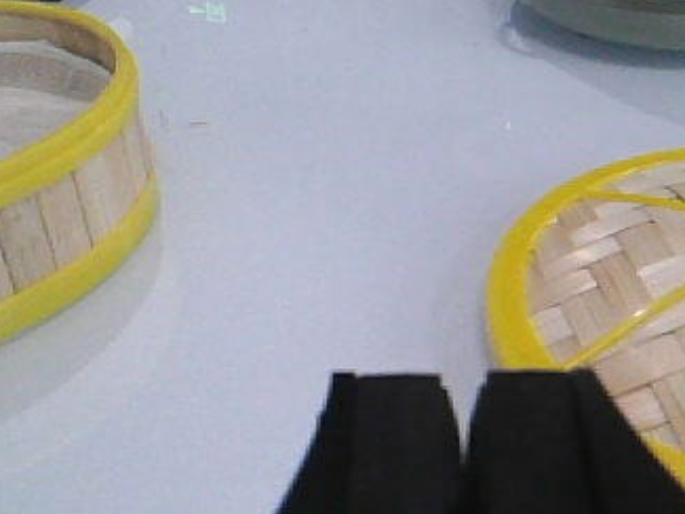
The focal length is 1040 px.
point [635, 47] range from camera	0.594 m.
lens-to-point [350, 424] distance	0.104 m.
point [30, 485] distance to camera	0.350 m.
